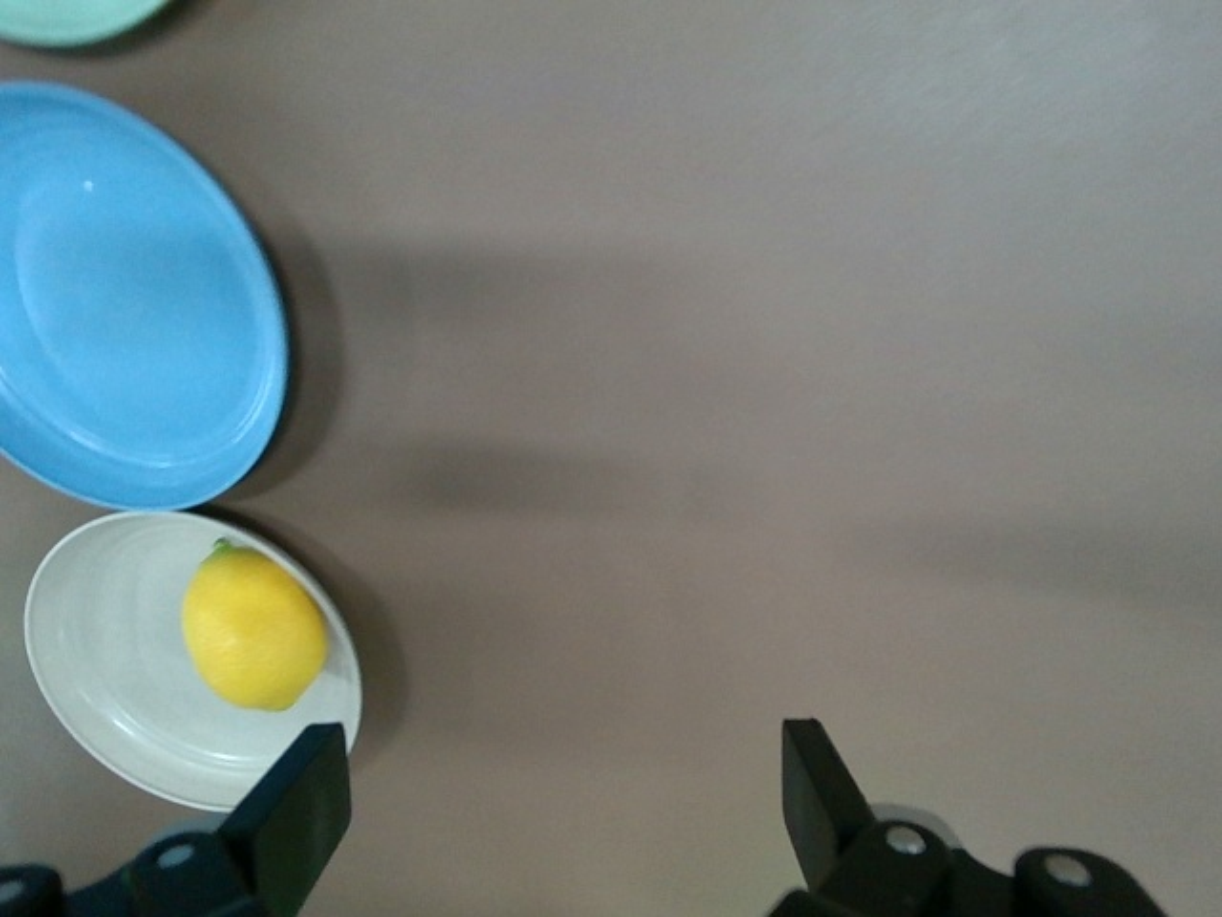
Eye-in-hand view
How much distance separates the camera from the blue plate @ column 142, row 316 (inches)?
14.1 inches
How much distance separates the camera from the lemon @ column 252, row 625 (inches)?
14.2 inches
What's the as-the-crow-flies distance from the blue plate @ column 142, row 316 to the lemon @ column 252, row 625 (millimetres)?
161 millimetres
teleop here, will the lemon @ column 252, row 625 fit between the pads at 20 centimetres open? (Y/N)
Y
